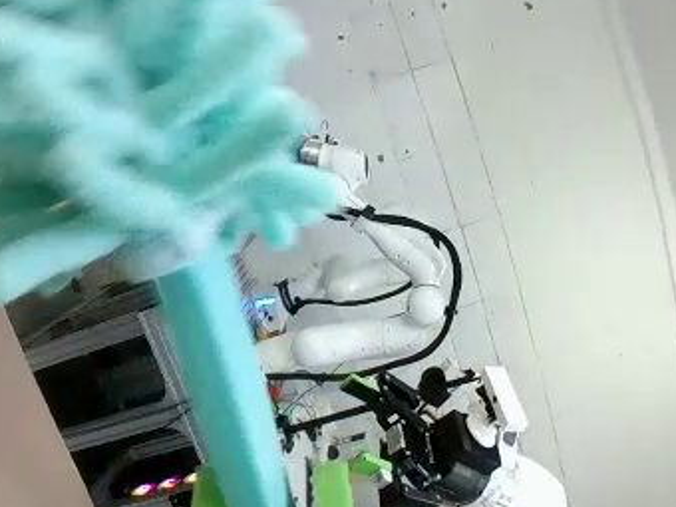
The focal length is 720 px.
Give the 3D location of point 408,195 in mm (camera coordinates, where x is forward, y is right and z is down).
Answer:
(3449, 339, -278)

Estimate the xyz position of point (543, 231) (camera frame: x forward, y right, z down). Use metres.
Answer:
(3.428, 1.000, -0.119)

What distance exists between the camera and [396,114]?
11.047ft

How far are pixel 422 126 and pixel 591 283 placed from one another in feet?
3.727

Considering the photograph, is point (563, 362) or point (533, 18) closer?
point (533, 18)

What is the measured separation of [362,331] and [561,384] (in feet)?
6.785

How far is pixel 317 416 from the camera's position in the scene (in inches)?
100.71

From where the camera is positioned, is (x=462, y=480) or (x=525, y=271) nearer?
(x=462, y=480)

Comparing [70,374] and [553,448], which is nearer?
[70,374]

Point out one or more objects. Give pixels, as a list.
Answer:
- fluffy teal duster (76, 68)

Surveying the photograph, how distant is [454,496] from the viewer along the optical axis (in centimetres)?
71.4

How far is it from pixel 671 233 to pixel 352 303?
1785 mm

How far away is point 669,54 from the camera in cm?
273.4

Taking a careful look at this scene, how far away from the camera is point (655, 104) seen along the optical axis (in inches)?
122.19

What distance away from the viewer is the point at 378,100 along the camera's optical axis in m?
3.358

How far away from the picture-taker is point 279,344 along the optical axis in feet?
6.406

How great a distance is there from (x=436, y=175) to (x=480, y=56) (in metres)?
0.606

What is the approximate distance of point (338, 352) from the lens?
74.68 inches
